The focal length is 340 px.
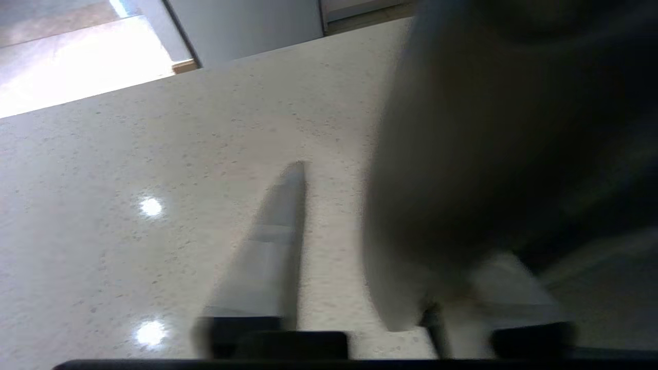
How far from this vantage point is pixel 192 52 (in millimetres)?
1493

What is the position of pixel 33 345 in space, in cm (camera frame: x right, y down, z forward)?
(-22.8, 12.0, 25.4)

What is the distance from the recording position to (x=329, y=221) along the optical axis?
28.3cm

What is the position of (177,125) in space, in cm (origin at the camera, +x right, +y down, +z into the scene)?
(-16.6, -7.0, 36.3)

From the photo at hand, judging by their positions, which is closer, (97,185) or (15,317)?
(15,317)

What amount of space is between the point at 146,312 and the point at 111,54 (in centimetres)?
221.8

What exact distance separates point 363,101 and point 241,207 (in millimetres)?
167

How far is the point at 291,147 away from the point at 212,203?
9.2cm

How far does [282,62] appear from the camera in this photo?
396 millimetres

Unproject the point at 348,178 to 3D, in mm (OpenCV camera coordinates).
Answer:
(17, -10, 303)

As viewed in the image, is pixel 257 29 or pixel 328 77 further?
pixel 257 29

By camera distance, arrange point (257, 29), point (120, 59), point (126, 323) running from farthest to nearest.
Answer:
point (120, 59)
point (257, 29)
point (126, 323)

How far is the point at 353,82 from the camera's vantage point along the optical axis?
36.7cm

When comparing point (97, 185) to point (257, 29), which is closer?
point (97, 185)

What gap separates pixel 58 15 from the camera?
7.610 feet

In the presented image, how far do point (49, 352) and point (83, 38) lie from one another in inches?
98.02

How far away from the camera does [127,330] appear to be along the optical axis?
254mm

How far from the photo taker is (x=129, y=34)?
2.01 meters

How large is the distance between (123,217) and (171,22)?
1.37 m

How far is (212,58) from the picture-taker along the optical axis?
5.013 ft

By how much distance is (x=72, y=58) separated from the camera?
1.98 metres

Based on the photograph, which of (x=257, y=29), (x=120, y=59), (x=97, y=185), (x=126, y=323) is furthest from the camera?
(x=120, y=59)

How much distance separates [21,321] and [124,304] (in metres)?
0.08
